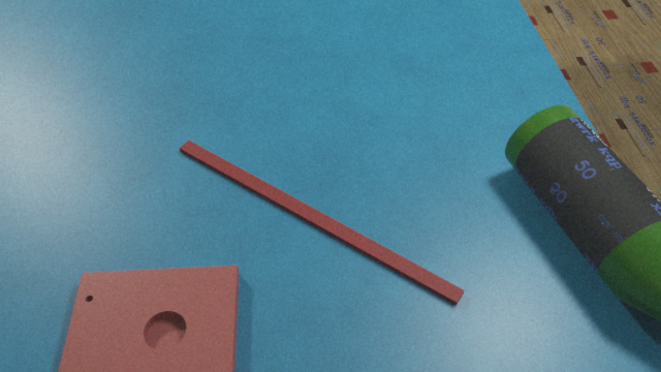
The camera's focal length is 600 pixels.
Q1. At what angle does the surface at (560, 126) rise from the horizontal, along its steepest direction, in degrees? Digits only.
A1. 10

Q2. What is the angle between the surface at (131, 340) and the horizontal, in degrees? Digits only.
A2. 0

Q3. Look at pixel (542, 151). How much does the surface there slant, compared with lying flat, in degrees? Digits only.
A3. 50

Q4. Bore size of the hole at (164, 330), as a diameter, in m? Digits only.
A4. 0.027

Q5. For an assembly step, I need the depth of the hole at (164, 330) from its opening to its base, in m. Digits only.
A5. 0.008

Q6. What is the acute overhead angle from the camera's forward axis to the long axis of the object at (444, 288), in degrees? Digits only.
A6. 56

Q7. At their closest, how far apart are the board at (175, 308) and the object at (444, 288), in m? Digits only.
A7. 0.063

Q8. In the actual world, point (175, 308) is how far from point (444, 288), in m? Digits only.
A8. 0.182

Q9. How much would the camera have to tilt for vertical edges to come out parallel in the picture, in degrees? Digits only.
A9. 50

